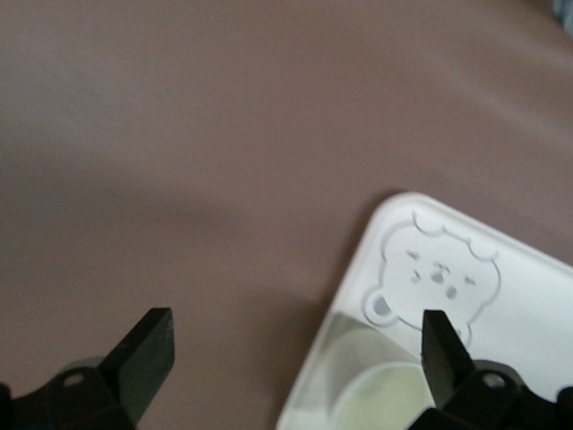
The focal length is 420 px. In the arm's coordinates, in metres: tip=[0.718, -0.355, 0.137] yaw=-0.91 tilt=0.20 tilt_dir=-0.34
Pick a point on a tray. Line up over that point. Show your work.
Tray: pixel (528, 312)
Going straight down, the gripper lands at: (277, 264)
Gap right in the image ≈ 0.192 m
Gap up in the image ≈ -0.047 m
Image right, in the arm's axes = (cos(yaw), sin(yaw)) = (cos(-0.91), sin(-0.91)) = (0.614, -0.790)
Image up, in the arm's axes = (-sin(yaw), cos(yaw)) = (0.790, 0.614)
Move = gap right × image right + gap up × image up = 0.192 × (0.614, -0.790) + (-0.047) × (0.790, 0.614) = (0.081, -0.181) m
Target = tip + move = (0.718, -0.355) + (0.081, -0.181) = (0.799, -0.536) m
Distance to move = √(0.081² + (-0.181)²) = 0.198 m
Lined up already (within 0.02 m)? 0.198 ≥ 0.02, so no
